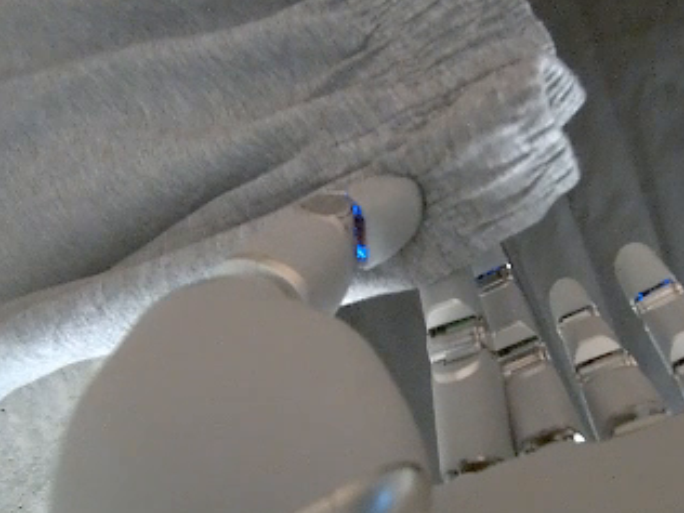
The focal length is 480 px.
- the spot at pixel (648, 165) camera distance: 55.0 centimeters.
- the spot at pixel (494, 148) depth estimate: 13.0 centimeters.
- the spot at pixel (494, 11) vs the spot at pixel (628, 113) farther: The spot at pixel (628, 113).
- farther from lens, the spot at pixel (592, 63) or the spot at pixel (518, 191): The spot at pixel (592, 63).
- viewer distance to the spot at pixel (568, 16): 57.0 centimeters.
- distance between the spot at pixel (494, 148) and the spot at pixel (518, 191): 1.3 centimeters.
